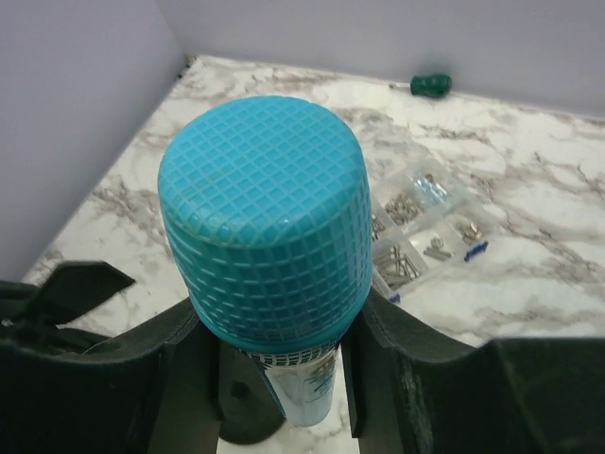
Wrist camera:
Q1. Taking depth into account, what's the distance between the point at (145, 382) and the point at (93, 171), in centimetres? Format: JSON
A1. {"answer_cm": 72.7}

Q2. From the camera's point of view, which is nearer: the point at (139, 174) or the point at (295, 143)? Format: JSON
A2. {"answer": "point at (295, 143)"}

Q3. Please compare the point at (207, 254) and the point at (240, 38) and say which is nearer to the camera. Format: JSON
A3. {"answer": "point at (207, 254)"}

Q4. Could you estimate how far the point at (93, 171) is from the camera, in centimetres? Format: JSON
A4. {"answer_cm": 67.6}

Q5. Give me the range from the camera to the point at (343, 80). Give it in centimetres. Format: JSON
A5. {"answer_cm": 64.4}

